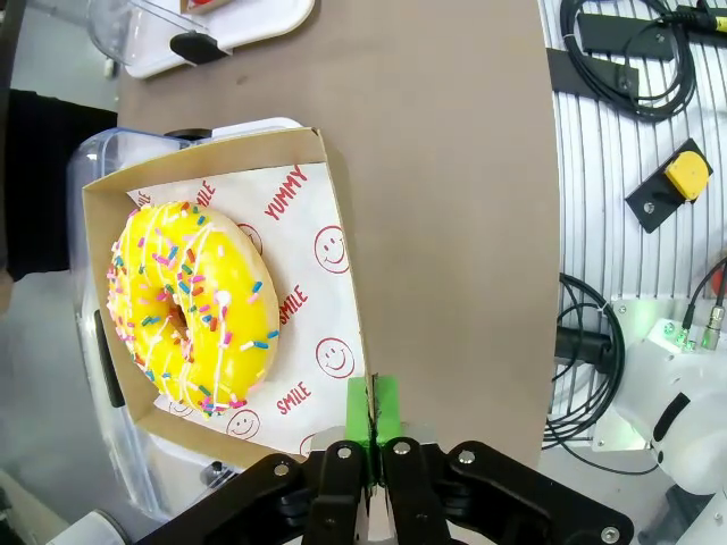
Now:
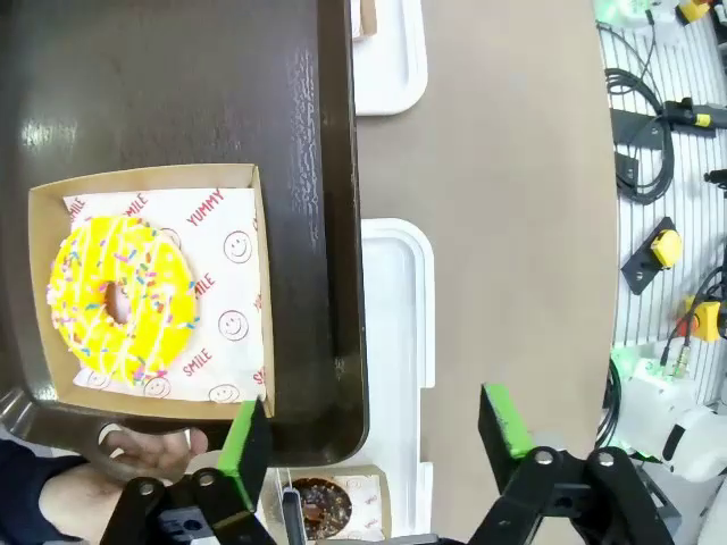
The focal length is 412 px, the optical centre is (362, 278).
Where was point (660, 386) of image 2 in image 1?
[672, 352]
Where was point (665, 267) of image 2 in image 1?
[688, 200]
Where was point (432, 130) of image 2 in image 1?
[325, 40]
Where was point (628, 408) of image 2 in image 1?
[631, 376]
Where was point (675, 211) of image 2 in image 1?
[703, 134]
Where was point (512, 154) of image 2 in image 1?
[407, 49]
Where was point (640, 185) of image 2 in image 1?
[645, 97]
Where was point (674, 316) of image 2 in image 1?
[713, 270]
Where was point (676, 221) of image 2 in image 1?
[706, 146]
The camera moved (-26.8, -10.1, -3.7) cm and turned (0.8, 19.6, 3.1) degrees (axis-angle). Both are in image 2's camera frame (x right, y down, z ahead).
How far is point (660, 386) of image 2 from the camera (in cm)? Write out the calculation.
Match in image 1: (672, 352)
Lens distortion: too large to triangulate
Depth ~ 54.7 cm
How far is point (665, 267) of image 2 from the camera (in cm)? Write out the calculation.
Match in image 1: (688, 200)
Lens distortion: too large to triangulate
Depth ~ 58.9 cm
